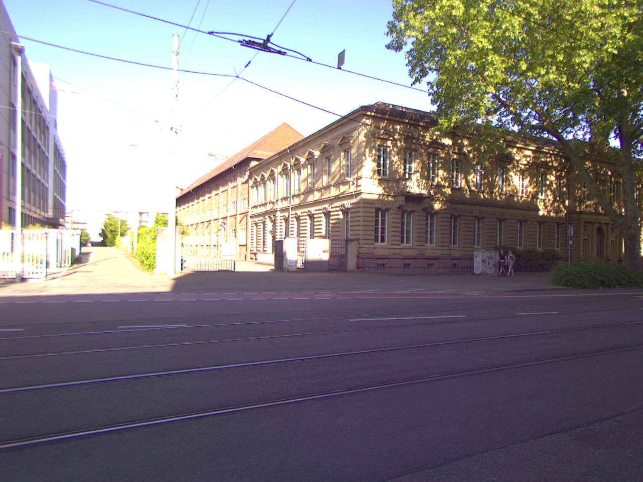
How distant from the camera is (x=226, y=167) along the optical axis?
57377mm

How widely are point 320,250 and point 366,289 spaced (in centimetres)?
1090

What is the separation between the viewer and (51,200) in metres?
75.7

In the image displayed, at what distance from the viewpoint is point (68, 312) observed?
9243 millimetres

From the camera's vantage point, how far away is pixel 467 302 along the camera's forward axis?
12262 millimetres

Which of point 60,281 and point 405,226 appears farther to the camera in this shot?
point 405,226

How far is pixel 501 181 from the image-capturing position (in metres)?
34.4

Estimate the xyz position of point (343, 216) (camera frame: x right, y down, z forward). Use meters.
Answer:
(1.56, -1.67, 29.80)

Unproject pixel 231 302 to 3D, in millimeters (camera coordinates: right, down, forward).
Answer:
(-2441, 1609, 11344)

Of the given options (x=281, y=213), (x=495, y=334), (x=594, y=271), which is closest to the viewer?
(x=495, y=334)

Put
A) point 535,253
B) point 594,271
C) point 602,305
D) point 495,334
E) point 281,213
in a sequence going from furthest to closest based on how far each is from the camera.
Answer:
point 281,213
point 535,253
point 594,271
point 602,305
point 495,334

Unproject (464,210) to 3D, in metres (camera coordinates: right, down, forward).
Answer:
(11.07, -2.28, 32.14)

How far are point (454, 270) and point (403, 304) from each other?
16737 mm

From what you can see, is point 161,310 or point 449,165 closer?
point 161,310

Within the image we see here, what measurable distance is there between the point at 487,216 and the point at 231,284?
23892 mm

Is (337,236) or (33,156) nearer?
(337,236)

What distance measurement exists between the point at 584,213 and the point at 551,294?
27.7 metres

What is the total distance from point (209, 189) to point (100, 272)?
1864 inches

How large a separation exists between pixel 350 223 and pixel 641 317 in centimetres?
1933

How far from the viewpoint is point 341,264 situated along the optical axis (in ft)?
96.6

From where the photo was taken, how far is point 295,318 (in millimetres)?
8865

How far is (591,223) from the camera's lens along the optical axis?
38293 mm

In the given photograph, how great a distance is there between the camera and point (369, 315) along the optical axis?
30.8 ft
